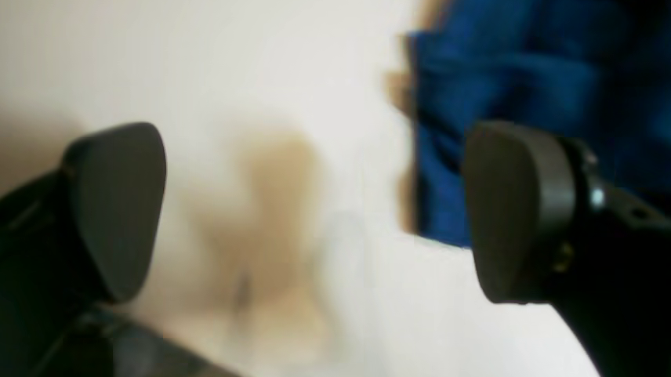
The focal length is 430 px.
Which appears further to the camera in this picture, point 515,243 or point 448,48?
point 448,48

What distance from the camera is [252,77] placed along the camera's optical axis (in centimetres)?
20.6

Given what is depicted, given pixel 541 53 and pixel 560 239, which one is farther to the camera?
pixel 541 53

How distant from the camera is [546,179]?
2.59 inches

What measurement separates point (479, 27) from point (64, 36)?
21.2 cm

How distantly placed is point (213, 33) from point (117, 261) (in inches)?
6.56

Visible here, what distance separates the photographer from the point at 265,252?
0.612 feet

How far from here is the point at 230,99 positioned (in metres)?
0.20

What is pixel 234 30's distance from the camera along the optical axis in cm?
21.3

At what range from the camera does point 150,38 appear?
216 millimetres

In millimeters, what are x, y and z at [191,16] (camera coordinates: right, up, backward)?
(-75, 90, -217)

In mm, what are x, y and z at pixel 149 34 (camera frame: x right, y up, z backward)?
(-98, 81, -217)

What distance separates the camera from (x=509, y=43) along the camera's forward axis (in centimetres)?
18.7

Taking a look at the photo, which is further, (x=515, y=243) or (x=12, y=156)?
(x=12, y=156)

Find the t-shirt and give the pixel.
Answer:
(634, 43)

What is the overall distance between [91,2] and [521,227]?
0.818 ft

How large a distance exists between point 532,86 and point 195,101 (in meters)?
0.15

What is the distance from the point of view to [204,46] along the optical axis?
21.2 cm
